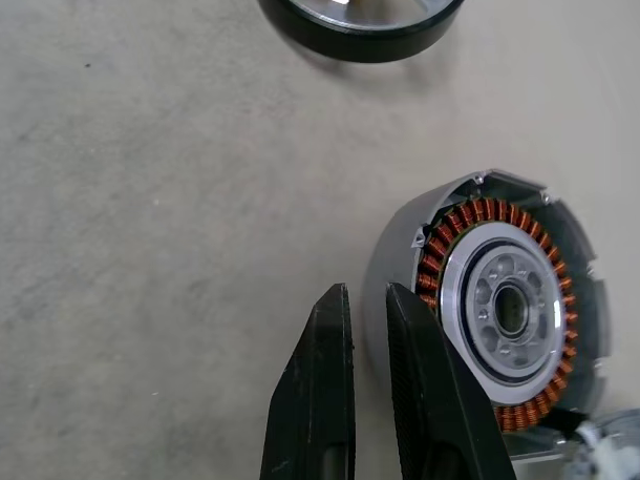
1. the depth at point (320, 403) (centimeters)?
Looks like 6.5 cm.
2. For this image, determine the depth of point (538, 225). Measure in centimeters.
Approximately 13.4 cm.
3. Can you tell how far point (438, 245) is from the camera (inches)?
About 4.6 in from the camera.
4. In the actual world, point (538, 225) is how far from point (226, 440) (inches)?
4.5 in
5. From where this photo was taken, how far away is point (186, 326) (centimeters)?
Close to 11.3 cm.
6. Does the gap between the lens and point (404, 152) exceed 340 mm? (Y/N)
N
